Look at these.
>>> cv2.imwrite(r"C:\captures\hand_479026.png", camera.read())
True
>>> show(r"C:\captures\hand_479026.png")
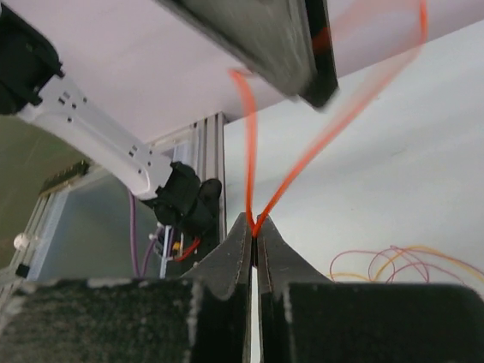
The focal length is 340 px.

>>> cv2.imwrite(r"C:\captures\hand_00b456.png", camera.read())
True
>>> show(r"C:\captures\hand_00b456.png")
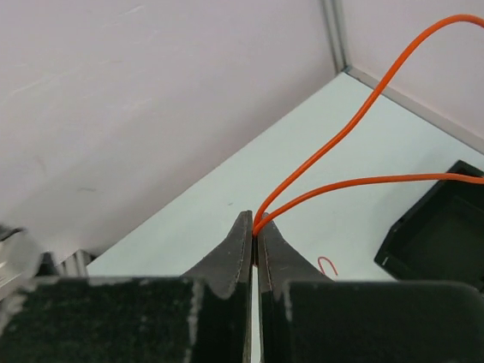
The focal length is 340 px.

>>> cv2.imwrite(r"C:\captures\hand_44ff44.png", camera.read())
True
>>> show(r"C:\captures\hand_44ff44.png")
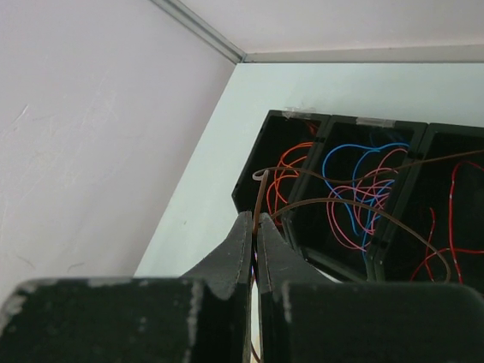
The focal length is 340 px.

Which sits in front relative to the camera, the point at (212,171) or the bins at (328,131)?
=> the bins at (328,131)
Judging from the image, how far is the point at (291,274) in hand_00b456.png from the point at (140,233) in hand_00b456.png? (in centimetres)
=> 67.1 centimeters
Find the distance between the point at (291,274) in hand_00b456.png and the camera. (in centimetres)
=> 7.9 centimeters
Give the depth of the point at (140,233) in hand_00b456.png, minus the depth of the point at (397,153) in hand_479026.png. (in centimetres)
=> 17.9 centimeters
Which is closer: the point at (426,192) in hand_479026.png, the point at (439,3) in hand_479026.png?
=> the point at (426,192) in hand_479026.png
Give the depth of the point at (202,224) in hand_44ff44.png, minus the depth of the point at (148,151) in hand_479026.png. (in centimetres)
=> 17.0 centimeters
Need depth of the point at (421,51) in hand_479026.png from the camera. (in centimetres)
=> 63.8 centimeters
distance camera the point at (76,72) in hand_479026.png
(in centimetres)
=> 72.3 centimeters
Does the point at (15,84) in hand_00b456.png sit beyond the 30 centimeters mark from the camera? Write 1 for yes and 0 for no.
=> 1
